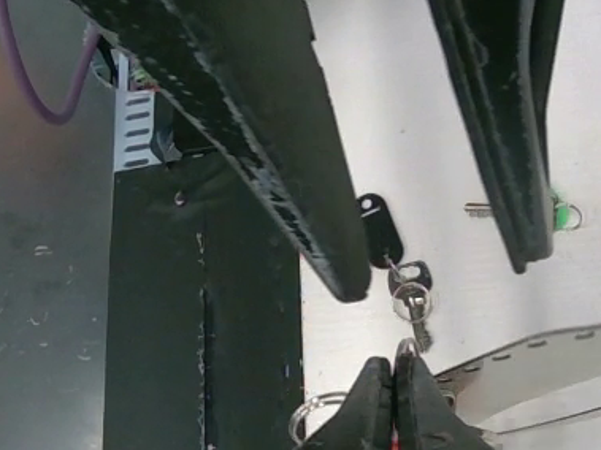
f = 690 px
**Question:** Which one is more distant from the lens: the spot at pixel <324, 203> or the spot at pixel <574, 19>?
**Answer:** the spot at pixel <574, 19>

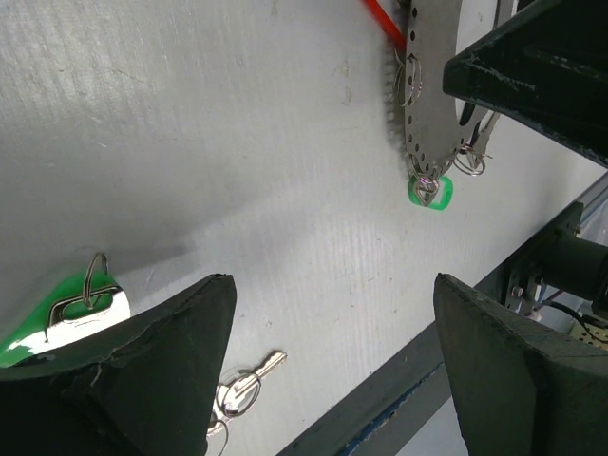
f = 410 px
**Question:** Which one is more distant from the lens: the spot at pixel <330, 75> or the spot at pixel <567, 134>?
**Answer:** the spot at pixel <330, 75>

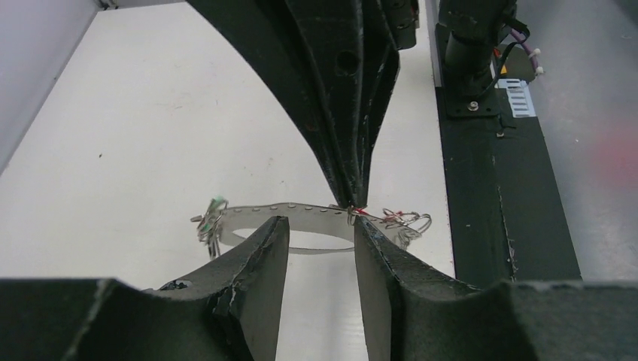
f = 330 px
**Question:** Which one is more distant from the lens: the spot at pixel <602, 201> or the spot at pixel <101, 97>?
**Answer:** the spot at pixel <101, 97>

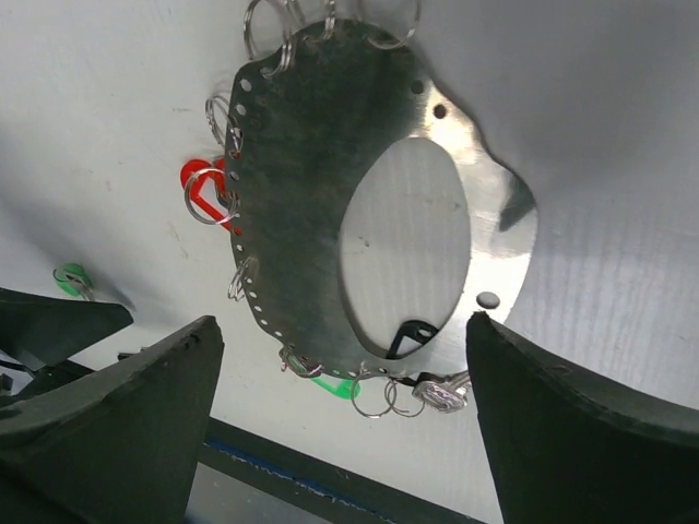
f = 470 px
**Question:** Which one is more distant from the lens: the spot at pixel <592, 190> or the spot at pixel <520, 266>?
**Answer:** the spot at pixel <520, 266>

